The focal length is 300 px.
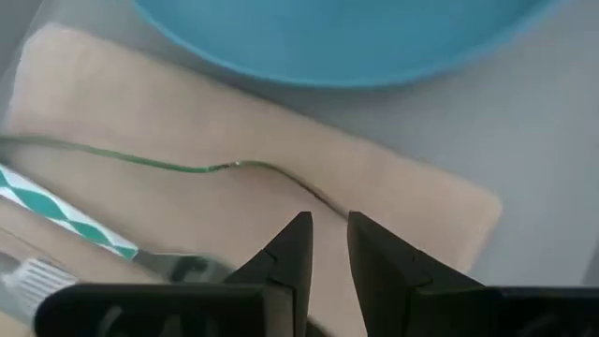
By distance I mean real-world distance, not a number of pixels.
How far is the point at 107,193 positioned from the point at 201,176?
0.050 m

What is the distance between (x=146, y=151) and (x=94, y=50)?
0.221 ft

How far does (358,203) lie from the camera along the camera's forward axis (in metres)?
0.145

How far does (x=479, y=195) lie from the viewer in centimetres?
14.4

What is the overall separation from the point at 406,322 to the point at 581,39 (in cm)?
17.5

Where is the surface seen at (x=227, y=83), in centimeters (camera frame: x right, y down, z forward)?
(-3.8, -4.5, 15.7)

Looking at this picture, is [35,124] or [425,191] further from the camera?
[35,124]

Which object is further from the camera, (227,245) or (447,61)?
(227,245)

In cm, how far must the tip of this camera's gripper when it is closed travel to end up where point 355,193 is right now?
4.1

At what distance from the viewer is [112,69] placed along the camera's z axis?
16.3 cm

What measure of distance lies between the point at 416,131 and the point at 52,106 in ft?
0.640

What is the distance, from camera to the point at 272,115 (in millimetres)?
152

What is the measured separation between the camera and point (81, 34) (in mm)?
168

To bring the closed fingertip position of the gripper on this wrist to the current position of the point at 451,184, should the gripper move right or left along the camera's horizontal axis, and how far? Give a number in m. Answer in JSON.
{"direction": "right", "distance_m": 0.062}

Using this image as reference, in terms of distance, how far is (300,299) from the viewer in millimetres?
69

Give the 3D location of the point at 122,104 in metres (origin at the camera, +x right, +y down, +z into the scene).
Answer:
(-0.094, -0.035, 0.160)

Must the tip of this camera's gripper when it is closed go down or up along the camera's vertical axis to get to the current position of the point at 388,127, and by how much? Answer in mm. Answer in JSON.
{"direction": "up", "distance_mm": 40}

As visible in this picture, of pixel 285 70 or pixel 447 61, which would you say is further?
pixel 285 70

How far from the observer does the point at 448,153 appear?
5.84 inches

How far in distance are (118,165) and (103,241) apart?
3.8 centimetres

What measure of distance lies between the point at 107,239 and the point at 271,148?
9.1 cm

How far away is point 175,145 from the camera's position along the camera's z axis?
0.507 ft

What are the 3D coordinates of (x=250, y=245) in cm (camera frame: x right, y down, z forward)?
(-2.4, 3.6, 14.6)

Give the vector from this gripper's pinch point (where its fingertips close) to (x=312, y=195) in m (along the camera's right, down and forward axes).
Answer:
(-0.005, -0.007, 0.038)

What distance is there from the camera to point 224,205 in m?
0.149
